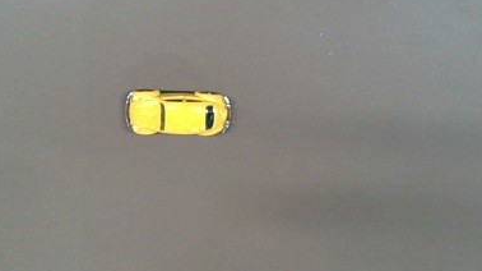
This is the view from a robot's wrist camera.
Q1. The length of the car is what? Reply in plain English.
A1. Approximately 11.0 cm.

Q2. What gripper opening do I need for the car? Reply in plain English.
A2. That'd be about 4.5 cm.

